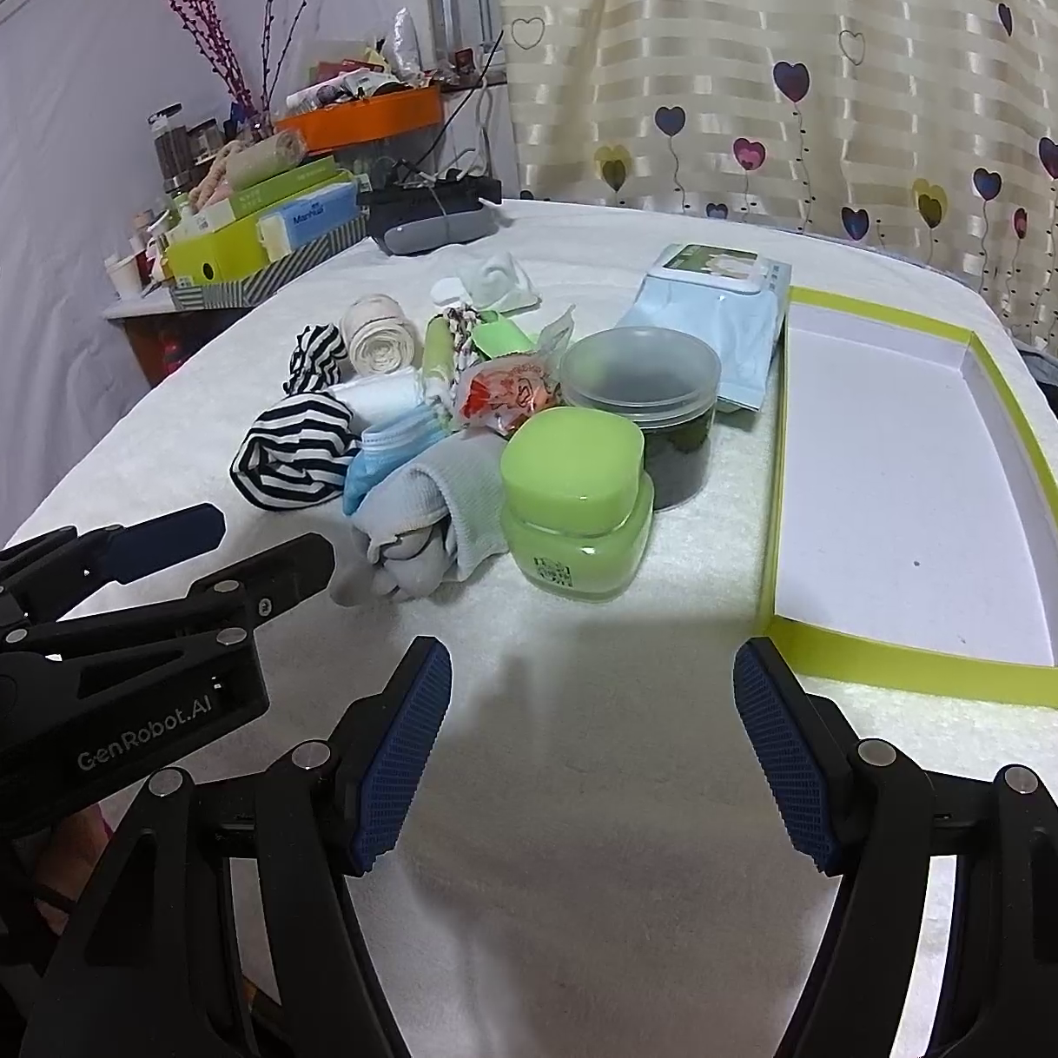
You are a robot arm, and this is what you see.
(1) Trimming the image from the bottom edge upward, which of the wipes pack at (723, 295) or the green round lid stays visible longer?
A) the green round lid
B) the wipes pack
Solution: B
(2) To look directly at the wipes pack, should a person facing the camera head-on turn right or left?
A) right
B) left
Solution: B
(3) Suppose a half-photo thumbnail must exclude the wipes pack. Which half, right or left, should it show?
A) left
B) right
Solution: A
